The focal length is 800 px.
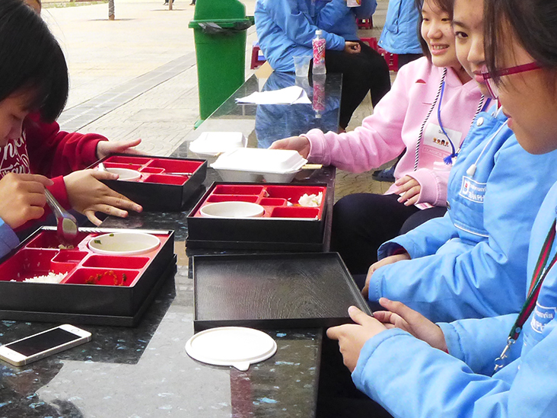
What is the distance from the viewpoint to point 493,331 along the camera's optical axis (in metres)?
1.38

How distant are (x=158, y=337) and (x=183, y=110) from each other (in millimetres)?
5957

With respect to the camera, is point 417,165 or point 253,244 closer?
point 253,244

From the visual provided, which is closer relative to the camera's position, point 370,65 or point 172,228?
point 172,228

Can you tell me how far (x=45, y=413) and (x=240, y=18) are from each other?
17.5ft

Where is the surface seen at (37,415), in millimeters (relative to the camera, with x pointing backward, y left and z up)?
(-1040, 314, -269)

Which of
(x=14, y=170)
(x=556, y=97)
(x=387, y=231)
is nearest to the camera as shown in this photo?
(x=556, y=97)

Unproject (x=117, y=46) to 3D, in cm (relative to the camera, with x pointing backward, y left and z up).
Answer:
(-1390, 281, 283)

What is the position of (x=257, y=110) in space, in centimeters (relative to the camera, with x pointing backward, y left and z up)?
(-342, 9, 42)

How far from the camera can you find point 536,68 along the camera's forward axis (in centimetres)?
103

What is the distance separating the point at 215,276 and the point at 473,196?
2.27 ft

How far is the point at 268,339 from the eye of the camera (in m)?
1.23

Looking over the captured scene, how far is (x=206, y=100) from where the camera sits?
6240 mm

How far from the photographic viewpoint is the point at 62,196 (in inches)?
76.0

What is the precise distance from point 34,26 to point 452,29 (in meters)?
1.34

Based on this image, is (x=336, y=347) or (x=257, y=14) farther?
(x=257, y=14)

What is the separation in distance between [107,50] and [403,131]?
11.1 m

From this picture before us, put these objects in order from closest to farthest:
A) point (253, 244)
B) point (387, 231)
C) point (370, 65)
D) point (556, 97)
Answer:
point (556, 97), point (253, 244), point (387, 231), point (370, 65)

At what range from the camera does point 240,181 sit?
86.1 inches

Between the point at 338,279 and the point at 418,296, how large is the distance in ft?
1.06

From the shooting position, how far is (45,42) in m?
1.50

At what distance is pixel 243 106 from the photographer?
359 centimetres

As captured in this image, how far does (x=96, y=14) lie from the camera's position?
2562 cm
